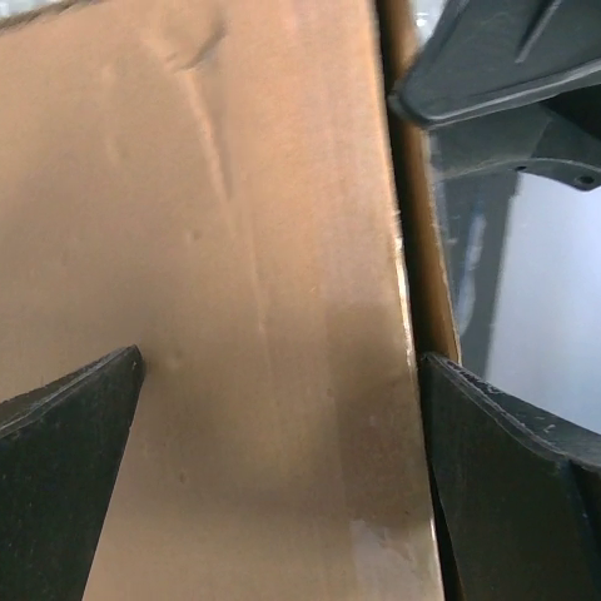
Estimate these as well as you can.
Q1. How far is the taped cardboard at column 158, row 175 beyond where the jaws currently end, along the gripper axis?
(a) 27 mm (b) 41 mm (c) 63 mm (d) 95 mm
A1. (b) 41 mm

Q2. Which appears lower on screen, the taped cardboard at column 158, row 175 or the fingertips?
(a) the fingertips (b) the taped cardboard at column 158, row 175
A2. (a) the fingertips

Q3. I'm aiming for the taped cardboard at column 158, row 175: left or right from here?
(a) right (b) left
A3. (b) left

